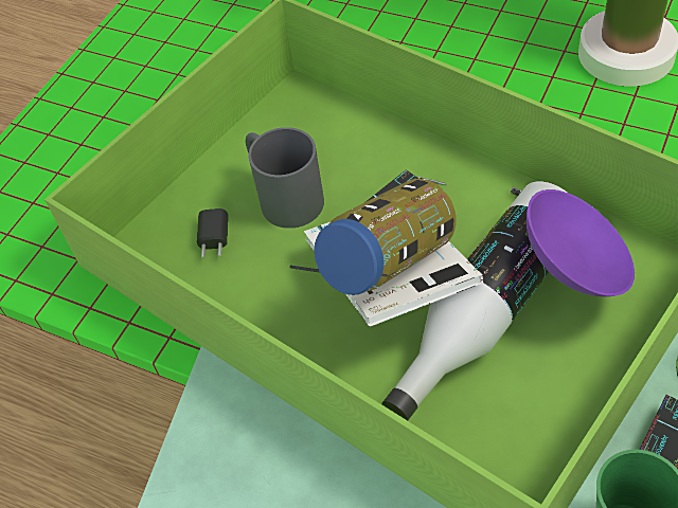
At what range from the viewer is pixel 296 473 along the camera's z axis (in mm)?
894

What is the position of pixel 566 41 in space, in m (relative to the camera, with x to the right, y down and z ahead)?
(0.304, -0.284, 1.231)

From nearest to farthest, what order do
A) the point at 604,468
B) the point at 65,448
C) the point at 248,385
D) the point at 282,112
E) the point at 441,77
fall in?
1. the point at 604,468
2. the point at 248,385
3. the point at 441,77
4. the point at 282,112
5. the point at 65,448

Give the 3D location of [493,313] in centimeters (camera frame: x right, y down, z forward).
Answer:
(15.1, 5.9, 90.3)

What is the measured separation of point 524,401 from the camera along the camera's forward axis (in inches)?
35.99

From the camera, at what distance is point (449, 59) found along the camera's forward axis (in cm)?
123.1

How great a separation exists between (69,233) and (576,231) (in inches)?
21.53

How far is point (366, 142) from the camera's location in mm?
1148

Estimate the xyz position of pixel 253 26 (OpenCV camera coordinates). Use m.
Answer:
(-0.105, -0.279, 1.130)

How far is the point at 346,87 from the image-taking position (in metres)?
1.194

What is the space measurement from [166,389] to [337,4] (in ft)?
2.630

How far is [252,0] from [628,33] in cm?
53.8

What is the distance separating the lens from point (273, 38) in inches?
46.22

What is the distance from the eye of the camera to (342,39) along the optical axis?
1.130 meters

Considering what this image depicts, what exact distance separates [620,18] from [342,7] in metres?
0.396

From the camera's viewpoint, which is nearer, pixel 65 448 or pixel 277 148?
pixel 277 148

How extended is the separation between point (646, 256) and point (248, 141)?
468mm

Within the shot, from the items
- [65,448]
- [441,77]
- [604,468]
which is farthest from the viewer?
[65,448]

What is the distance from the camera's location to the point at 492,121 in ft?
3.480

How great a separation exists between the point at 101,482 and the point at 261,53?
86.5cm

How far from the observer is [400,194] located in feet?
2.884

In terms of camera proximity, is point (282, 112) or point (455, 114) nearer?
point (455, 114)

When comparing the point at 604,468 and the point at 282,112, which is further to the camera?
the point at 282,112
